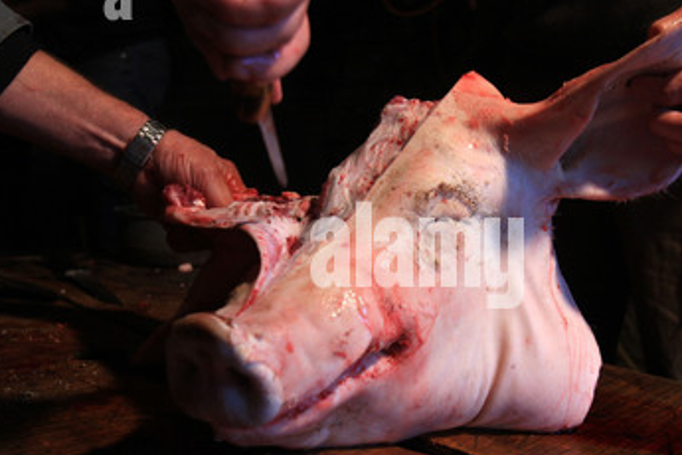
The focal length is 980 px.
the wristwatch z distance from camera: 83.8 cm
